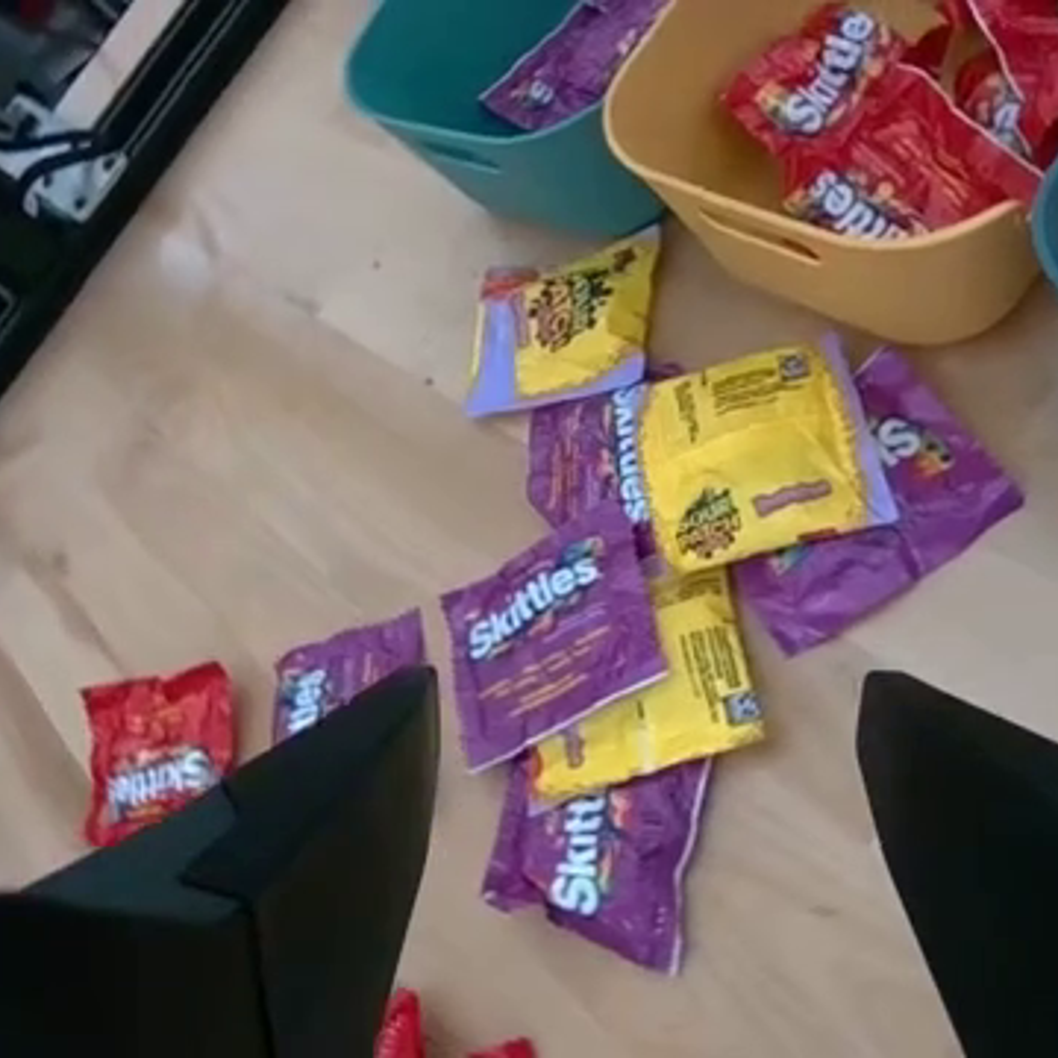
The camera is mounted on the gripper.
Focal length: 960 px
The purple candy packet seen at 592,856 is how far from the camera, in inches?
11.6 in from the camera.
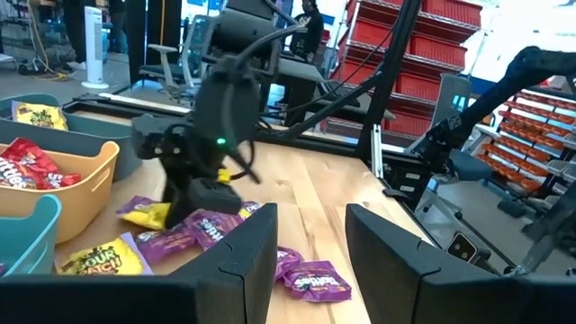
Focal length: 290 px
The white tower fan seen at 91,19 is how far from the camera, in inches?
132.3 in from the camera.
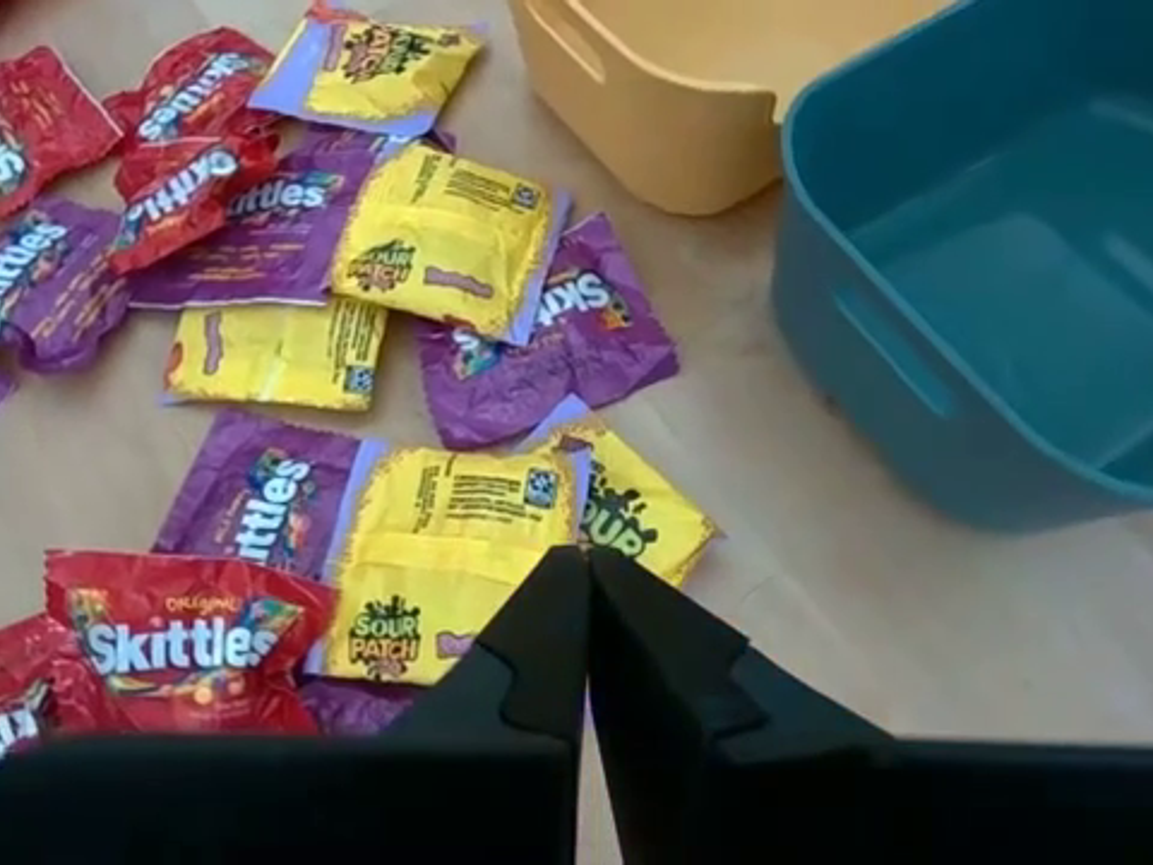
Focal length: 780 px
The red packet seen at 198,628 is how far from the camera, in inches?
8.6 in from the camera.
